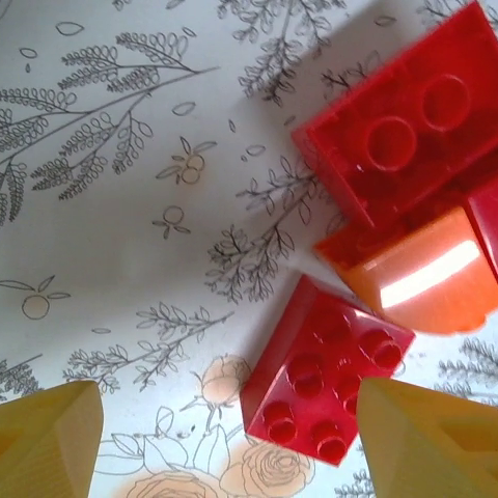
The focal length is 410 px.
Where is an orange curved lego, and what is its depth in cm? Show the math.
Location: (420, 272)
Edges: (363, 300), (480, 246)
Size in the image = sqrt((480 - 363)^2 + (300 - 246)^2) = 129 px
Actual size: about 3.0 cm
Distance = focal length * actual size / size in the image = 410 * 3.0 / 129 = 9.5 cm
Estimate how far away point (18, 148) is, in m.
0.12
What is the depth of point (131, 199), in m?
0.12
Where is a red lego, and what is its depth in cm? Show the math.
Location: (298, 398)
Edges: (284, 445), (357, 308)
Size in the image = sqrt((357 - 284)^2 + (445 - 308)^2) = 155 px
Actual size: about 4.5 cm
Distance = focal length * actual size / size in the image = 410 * 4.5 / 155 = 11.9 cm
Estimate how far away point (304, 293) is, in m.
0.12
